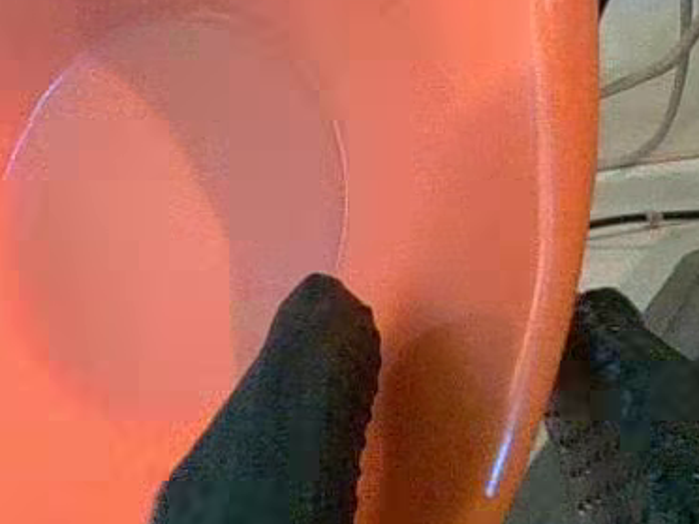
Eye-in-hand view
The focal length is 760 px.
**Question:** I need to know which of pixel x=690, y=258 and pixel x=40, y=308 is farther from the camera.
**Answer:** pixel x=690, y=258

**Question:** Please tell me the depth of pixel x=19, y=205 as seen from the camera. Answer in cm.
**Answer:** 18.8

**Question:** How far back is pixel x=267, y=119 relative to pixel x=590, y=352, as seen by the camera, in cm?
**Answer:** 6.8

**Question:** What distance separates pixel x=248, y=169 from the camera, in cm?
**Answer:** 15.1

